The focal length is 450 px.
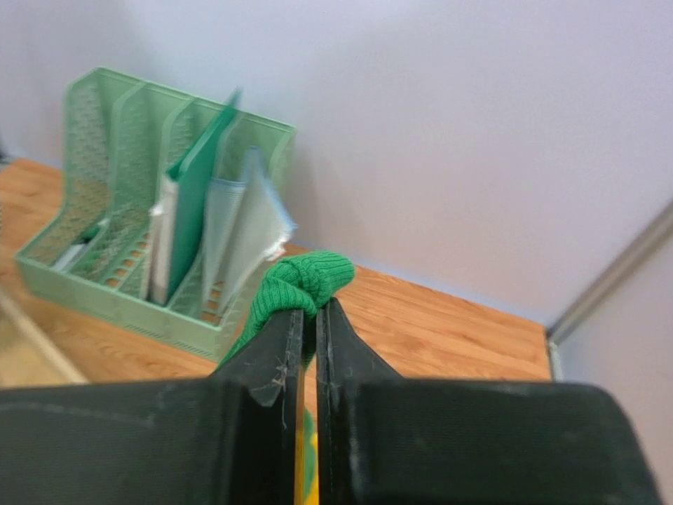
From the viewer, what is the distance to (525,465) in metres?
0.031

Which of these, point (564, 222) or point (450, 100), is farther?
point (564, 222)

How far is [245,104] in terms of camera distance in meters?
0.722

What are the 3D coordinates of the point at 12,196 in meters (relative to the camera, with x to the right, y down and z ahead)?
(-0.618, -0.107, 0.825)

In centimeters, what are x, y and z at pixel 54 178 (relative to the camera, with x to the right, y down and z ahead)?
(-57.2, -15.0, 88.0)

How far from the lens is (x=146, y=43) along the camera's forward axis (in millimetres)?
687

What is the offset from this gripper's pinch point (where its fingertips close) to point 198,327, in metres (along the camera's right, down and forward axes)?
(-0.188, 0.089, 0.481)

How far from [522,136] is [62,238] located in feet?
2.433

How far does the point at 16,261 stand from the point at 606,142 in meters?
0.863

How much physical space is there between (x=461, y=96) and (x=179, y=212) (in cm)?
41.9

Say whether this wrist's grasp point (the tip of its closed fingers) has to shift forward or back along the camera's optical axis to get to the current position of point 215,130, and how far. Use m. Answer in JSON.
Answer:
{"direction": "forward", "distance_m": 0.417}

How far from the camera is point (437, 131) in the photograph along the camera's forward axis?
0.687 meters

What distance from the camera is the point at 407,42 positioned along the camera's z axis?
613mm

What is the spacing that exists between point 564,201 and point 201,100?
58.4cm

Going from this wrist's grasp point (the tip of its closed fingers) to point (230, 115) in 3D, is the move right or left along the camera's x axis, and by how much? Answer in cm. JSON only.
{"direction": "left", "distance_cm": 14.4}

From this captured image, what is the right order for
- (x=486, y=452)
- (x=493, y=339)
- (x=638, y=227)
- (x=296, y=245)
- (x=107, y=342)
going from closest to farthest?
1. (x=486, y=452)
2. (x=107, y=342)
3. (x=638, y=227)
4. (x=493, y=339)
5. (x=296, y=245)

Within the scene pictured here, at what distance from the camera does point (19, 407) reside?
1.27 inches

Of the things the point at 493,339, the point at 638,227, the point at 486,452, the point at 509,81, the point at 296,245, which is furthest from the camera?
the point at 296,245

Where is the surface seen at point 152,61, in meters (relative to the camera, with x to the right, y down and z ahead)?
(-0.296, -0.307, 0.706)

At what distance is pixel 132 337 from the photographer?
68.3cm

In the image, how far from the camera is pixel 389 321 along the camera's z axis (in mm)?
813

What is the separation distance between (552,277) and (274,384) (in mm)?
845

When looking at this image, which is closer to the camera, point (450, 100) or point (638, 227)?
point (450, 100)

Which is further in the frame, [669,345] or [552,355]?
[552,355]

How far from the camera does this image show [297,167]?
0.782 metres

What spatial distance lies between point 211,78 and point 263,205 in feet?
0.792

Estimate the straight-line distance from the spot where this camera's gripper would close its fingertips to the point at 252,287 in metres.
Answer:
0.566
